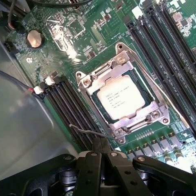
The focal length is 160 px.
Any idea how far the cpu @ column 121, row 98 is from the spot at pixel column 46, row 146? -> Approx. 101 millimetres
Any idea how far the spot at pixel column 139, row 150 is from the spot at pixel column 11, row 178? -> Approx. 149 millimetres
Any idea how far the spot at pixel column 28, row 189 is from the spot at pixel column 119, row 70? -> Approx. 135 millimetres
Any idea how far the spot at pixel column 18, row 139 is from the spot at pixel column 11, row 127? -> Approx. 14 millimetres
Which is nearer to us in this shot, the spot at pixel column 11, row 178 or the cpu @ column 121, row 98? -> The spot at pixel column 11, row 178
